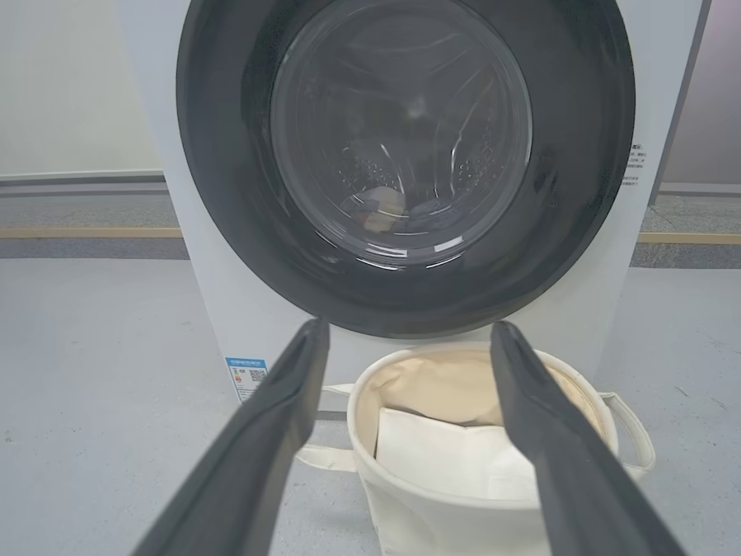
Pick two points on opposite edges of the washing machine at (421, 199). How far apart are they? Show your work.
Actual span ~ 58.5 cm
Edge pixels: (172, 199), (648, 199)
Apparent span = 648 - 172 = 476 px
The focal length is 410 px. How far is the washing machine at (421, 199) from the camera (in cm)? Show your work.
Depth = focal length * actual span / apparent span = 410 * 58.5 / 476 = 50.4 cm
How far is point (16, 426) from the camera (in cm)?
73.3
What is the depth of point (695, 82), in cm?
118.0
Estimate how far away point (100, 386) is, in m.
0.827
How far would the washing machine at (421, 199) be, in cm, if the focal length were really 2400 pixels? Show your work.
Depth = focal length * actual span / apparent span = 2400 * 58.5 / 476 = 295.0 cm
